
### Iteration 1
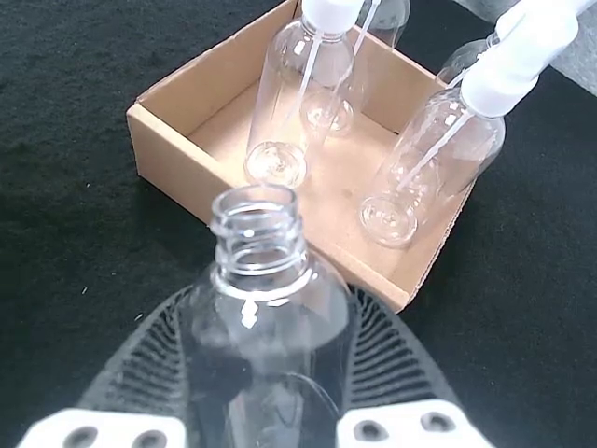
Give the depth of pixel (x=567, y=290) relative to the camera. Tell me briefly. Depth: 26.1 cm.
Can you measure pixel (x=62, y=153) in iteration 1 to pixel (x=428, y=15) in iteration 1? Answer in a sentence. They're about 30.9 cm apart.

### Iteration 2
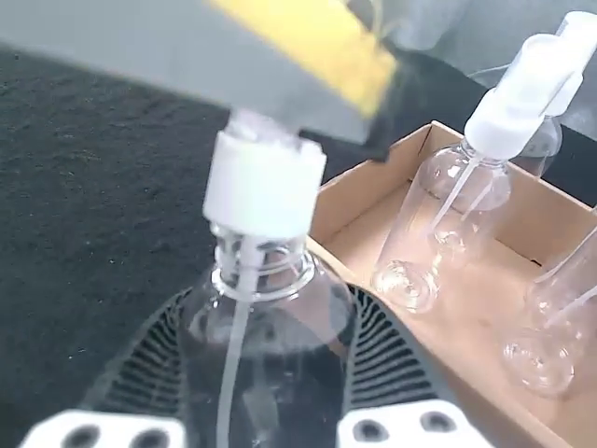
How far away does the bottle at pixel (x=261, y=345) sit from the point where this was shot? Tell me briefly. 9.5 cm from the camera.
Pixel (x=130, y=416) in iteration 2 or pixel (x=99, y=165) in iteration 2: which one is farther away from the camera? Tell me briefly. Looks like pixel (x=99, y=165) in iteration 2.
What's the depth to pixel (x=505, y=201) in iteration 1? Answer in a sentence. That's 28.5 cm.
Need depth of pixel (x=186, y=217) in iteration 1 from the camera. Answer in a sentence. It's roughly 22.9 cm from the lens.
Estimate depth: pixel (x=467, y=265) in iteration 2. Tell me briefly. Roughly 26.1 cm from the viewpoint.
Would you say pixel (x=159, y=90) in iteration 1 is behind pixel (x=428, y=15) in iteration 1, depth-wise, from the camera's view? No.
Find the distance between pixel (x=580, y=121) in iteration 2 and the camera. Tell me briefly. 38.4 cm or so.
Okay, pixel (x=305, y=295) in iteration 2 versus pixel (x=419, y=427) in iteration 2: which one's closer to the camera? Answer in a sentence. Pixel (x=419, y=427) in iteration 2 is nearer.
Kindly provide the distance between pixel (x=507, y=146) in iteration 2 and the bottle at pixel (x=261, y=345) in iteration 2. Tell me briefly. Straight line: 12.0 cm.
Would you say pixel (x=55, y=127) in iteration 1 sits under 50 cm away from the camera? Yes.
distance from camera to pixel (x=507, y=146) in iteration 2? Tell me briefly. Somewhere near 15.7 cm.
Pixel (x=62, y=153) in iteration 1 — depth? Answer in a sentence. It's roughly 22.9 cm from the lens.
